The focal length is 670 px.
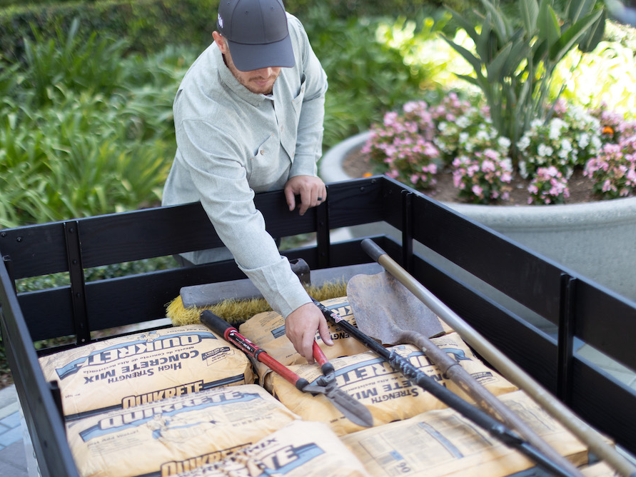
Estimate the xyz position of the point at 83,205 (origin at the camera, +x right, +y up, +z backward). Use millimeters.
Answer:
(-1504, 213, -4309)

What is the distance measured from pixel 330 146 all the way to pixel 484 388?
443cm

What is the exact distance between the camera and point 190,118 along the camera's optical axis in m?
2.07

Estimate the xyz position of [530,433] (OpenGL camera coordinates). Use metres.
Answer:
(0.48, -0.44, -1.51)

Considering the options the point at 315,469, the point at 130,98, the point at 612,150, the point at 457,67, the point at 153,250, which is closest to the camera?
the point at 315,469

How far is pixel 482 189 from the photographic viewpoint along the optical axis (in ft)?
12.1

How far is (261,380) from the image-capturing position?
2011mm

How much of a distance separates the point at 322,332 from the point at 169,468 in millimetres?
587

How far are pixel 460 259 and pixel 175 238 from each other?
1.01 meters

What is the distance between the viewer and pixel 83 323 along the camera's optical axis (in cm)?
243

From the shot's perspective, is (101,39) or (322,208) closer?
(322,208)

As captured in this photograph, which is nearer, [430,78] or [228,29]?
[228,29]

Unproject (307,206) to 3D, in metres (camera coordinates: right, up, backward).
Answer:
(-0.04, 0.12, -2.49)

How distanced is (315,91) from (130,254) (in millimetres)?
920

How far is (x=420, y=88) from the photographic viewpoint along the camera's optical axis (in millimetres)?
7104

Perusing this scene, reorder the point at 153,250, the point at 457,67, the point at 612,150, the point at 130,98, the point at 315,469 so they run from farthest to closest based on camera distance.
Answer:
the point at 457,67 → the point at 130,98 → the point at 612,150 → the point at 153,250 → the point at 315,469

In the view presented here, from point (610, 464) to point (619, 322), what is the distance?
1.15ft

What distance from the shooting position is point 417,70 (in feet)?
23.6

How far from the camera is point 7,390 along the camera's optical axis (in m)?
3.24

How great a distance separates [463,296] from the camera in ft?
7.60

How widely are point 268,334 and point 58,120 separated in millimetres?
3484

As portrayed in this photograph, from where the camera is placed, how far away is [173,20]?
25.5 feet
